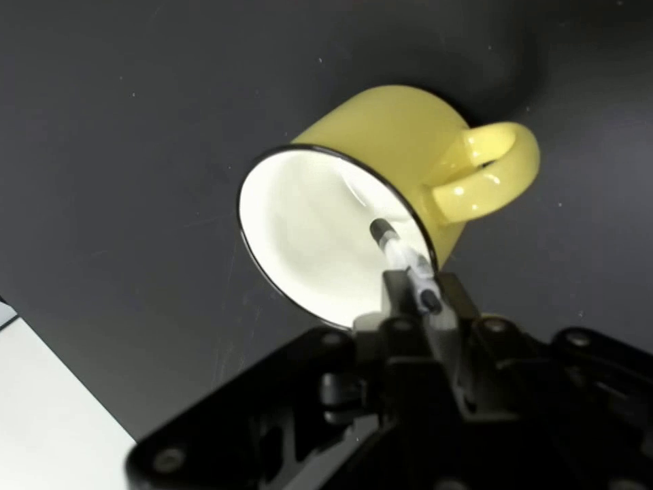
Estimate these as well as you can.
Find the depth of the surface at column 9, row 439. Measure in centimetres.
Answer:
130.3 cm
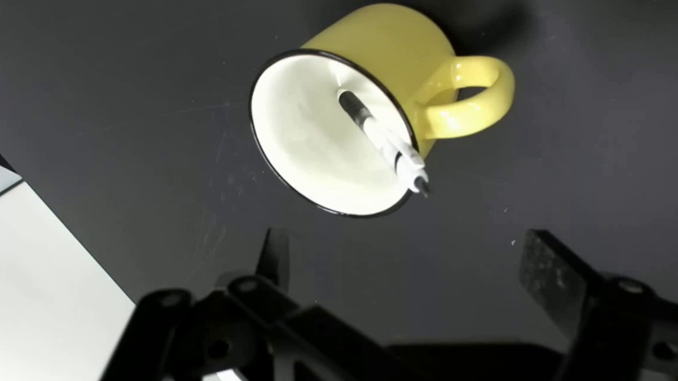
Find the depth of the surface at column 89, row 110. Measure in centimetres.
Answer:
48.7 cm
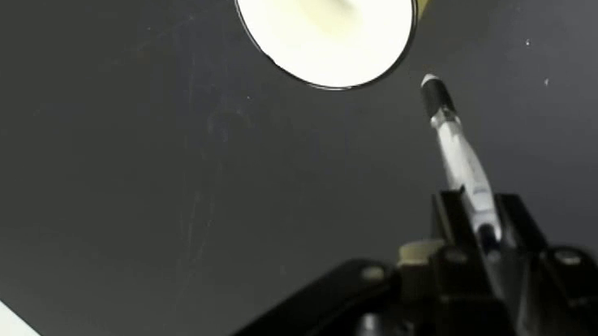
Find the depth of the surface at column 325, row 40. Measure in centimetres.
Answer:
29.8 cm
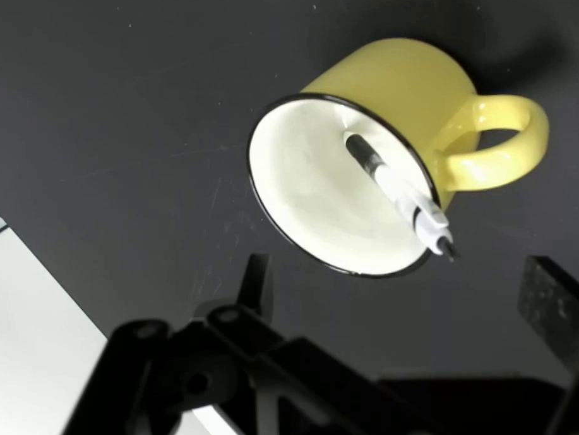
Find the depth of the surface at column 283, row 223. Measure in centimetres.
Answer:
23.6 cm
